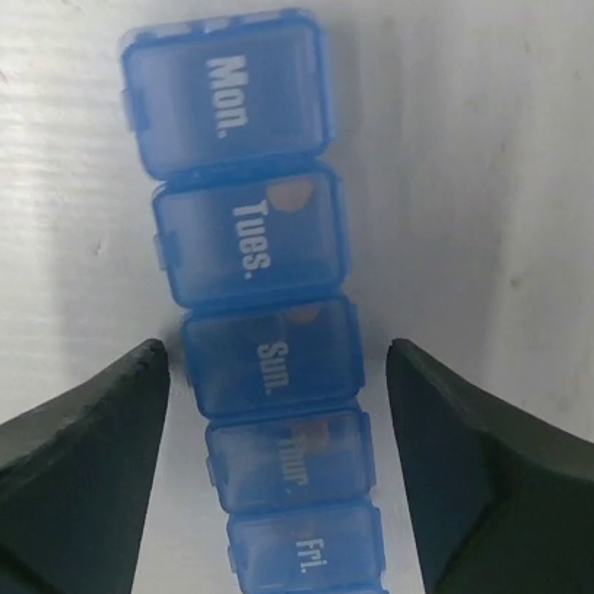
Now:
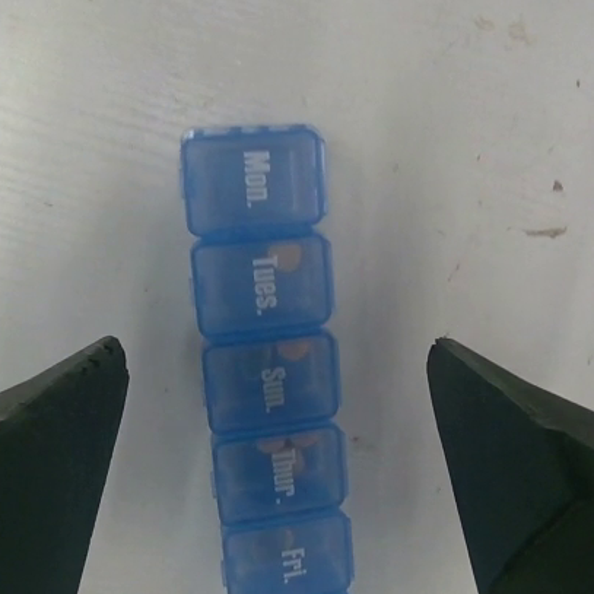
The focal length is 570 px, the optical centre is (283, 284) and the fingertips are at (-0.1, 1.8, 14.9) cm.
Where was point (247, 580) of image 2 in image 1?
[258, 567]
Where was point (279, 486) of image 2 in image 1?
[289, 475]
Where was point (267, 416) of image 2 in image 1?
[268, 398]
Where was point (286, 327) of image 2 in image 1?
[286, 292]
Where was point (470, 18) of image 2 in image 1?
out of view
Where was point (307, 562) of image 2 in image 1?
[327, 553]
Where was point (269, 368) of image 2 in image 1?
[266, 343]
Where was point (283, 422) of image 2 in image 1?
[289, 404]
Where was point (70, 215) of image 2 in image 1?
out of view
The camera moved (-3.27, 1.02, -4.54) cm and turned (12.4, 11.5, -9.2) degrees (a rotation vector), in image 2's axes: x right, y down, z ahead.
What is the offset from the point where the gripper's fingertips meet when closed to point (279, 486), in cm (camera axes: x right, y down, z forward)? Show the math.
Match in image 1: (289, 475)
Lens distortion: small
Without the rotation = (289, 475) rotated by (-12.4, -11.5, 9.2) degrees = (122, 621)
Disparity in x = 122 - 279 = -157 px
Pixels from centre = 122 - 283 = -161 px
Depth = (focal length * move right - pixels from centre * move ahead) / disparity = (570 * (-3.27) - (-161) * (-4.54)) / (-157) = (-1863.9 - 730.94) / (-157) = -2594.84 / (-157) = 16.5 cm
Right of the camera = (x - centre x) * depth / focal length = (279 - 283) * 16.5 / 570 = -0.1 cm
Down from the camera = (y - centre y) * depth / focal length = (486 - 284) * 16.5 / 570 = 5.8 cm
Offset = (right, down, depth) - fingertips = (-0.1, 5.8, 16.5) - (-0.1, 1.8, 14.9) = (0.0, 4.0, 1.6) cm
If I closed now, would that point be between the fingertips? no
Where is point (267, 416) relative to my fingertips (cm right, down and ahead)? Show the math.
Match in image 1: (268, 398)
Lens distortion: small
Without the rotation = (268, 398) rotated by (-12.4, -11.5, 9.2) degrees = (115, 526)
Disparity in x = 115 - 267 = -152 px
Pixels from centre = 115 - 283 = -168 px
Depth = (focal length * move right - pixels from centre * move ahead) / disparity = (570 * (-3.27) - (-168) * (-4.54)) / (-152) = (-1863.9 - 762.72) / (-152) = -2626.62 / (-152) = 17.3 cm
Right of the camera = (x - centre x) * depth / focal length = (267 - 283) * 17.3 / 570 = -0.5 cm
Down from the camera = (y - centre y) * depth / focal length = (416 - 284) * 17.3 / 570 = 4.0 cm
Offset = (right, down, depth) - fingertips = (-0.5, 4.0, 17.3) - (-0.1, 1.8, 14.9) = (-0.4, 2.2, 2.4) cm
If I closed now, would that point be between the fingertips? no
